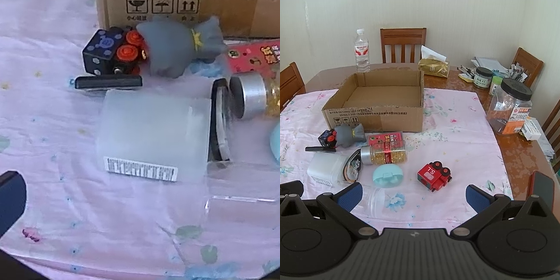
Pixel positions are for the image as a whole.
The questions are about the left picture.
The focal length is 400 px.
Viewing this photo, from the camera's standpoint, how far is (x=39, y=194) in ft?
0.98

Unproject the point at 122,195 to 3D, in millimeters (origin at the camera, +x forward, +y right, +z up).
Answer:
(301, -13, -43)

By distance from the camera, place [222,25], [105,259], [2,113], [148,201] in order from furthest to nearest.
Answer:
[222,25], [2,113], [148,201], [105,259]

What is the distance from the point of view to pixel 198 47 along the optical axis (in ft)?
1.12

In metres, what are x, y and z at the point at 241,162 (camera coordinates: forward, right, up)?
(0.315, 0.083, -0.020)

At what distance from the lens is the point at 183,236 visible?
28.3 centimetres

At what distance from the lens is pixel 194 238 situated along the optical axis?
282mm

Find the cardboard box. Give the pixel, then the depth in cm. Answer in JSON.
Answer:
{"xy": [223, 1], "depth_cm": 34.7}

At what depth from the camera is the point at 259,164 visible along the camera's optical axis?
314 mm

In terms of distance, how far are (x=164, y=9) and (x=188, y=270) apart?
23.4cm

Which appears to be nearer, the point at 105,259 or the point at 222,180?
the point at 105,259

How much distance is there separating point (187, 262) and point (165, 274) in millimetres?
18

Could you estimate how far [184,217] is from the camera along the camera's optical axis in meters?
0.29

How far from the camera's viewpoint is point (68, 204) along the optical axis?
11.67 inches

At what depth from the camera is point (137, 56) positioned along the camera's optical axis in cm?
34.7

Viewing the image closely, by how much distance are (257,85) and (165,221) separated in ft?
0.42

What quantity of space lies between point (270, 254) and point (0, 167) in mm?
222

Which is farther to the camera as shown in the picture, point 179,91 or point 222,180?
point 179,91
